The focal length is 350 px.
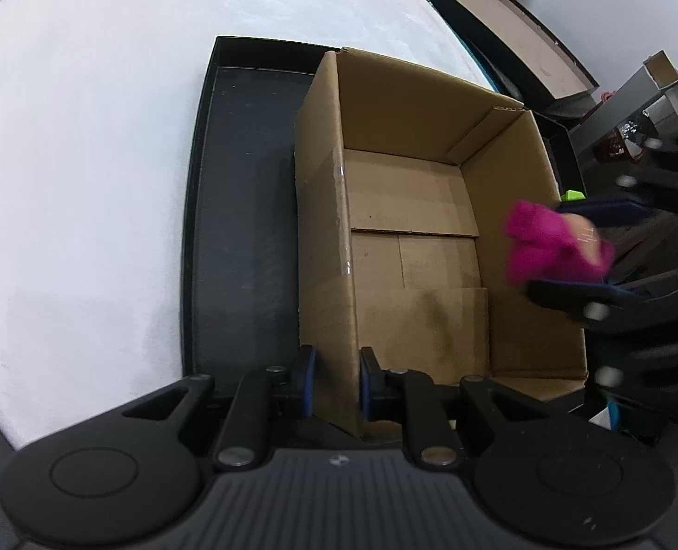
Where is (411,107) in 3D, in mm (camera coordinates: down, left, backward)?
(-113, -49, -211)

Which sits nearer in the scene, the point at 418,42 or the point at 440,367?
the point at 440,367

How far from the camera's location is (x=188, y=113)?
0.790 feet

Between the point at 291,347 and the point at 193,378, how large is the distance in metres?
0.132

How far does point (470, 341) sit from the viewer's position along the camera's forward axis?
0.248 meters

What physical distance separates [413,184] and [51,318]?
28.5cm

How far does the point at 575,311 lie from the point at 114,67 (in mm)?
389

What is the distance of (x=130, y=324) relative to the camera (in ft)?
0.631

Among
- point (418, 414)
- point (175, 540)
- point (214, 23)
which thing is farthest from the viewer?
point (214, 23)

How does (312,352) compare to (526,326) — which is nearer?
(312,352)

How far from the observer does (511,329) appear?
0.234m

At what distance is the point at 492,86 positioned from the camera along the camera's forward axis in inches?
15.21

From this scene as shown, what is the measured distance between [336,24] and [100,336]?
391 mm

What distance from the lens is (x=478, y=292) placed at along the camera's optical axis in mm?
259

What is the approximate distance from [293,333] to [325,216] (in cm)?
9.8

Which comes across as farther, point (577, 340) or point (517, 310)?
point (517, 310)

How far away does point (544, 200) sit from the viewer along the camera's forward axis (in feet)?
0.662

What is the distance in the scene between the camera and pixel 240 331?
21.5 centimetres

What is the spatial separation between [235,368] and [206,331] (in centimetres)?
3.0

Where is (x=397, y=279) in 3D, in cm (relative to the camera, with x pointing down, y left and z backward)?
(0.3, -4.0, -23.9)

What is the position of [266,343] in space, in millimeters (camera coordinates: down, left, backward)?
(44, 47, -219)

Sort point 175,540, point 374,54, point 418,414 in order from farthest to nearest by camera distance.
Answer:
point 374,54 > point 418,414 > point 175,540

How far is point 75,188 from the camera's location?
0.197 m
